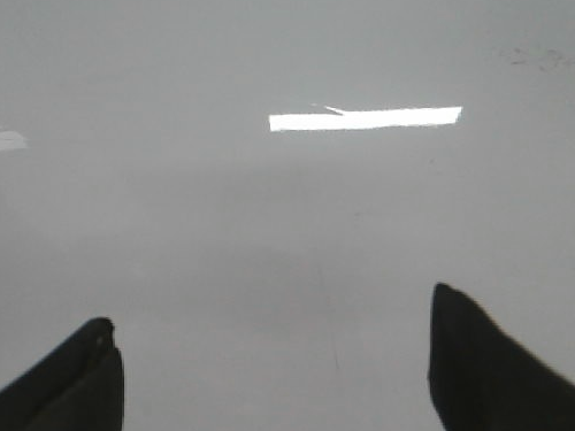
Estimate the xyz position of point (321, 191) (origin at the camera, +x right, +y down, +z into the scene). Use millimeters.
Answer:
(21, -15, 357)

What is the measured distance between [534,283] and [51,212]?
1.023 ft

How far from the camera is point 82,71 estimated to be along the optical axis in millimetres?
358

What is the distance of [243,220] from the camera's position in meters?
0.364

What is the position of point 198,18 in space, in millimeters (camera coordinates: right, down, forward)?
(-56, -123, 349)

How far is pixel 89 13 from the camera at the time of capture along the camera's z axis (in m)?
0.353

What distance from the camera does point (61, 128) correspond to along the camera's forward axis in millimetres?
364

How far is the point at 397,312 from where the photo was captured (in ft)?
1.196

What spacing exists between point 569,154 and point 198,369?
10.62 inches

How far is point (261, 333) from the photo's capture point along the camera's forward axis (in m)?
0.374

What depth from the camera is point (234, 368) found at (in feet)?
1.244

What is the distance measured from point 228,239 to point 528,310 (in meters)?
0.192

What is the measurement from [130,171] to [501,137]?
0.233 meters

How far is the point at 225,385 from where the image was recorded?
382 mm

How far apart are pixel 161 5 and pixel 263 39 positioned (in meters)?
0.068

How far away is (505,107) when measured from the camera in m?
0.345

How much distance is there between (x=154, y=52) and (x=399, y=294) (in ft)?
0.715

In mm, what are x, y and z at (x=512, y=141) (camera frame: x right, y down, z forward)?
(135, -44, 347)

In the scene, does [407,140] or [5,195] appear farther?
[5,195]

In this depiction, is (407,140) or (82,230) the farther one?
(82,230)
